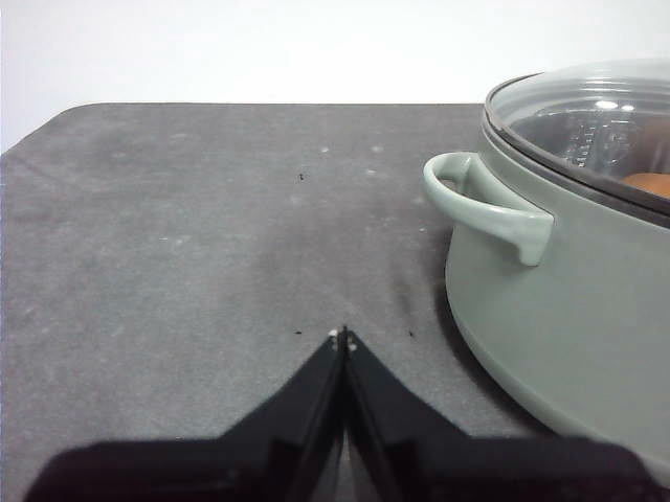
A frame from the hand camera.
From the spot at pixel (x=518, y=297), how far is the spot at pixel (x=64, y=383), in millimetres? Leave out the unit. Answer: 246
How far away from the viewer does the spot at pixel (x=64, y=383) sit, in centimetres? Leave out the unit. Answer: 26.6
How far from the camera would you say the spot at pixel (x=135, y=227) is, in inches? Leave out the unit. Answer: 16.0
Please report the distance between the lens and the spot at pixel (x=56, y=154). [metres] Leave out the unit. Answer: 0.537
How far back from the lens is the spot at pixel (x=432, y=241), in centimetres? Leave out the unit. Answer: 40.2
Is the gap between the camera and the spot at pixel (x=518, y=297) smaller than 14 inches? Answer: Yes.
